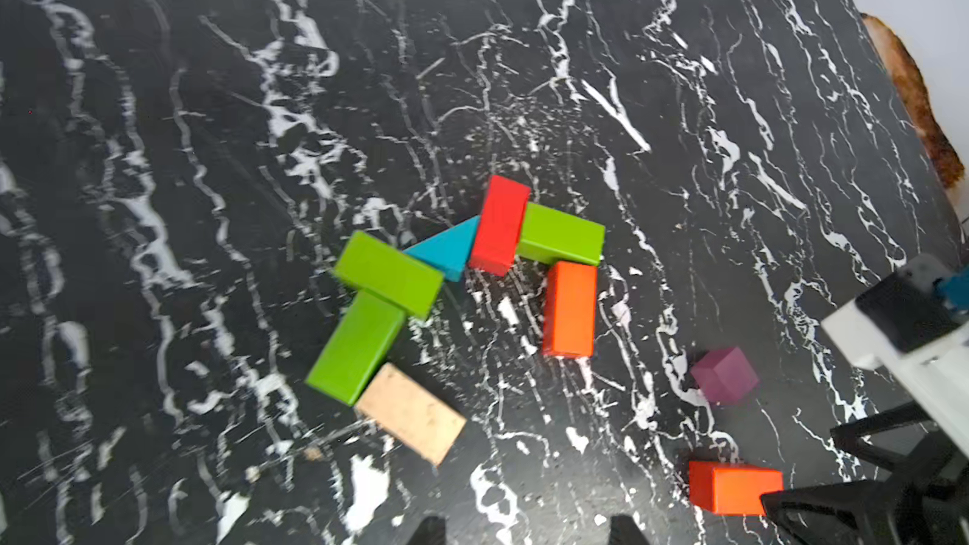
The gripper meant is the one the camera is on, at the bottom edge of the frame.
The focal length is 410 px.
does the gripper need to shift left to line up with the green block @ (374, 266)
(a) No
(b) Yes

b

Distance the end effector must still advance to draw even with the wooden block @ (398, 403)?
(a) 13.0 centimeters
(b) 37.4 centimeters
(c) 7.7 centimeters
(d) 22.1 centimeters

a

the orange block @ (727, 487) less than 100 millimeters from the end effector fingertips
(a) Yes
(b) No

b

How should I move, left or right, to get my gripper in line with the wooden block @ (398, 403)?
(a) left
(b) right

a

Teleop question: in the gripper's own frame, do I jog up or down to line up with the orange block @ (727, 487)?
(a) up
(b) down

b

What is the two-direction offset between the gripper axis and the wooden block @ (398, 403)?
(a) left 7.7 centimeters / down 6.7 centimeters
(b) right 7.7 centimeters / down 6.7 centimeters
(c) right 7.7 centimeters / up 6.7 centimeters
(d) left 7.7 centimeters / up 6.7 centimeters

a

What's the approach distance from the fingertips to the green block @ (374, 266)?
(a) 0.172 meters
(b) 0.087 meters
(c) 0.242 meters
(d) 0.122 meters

a

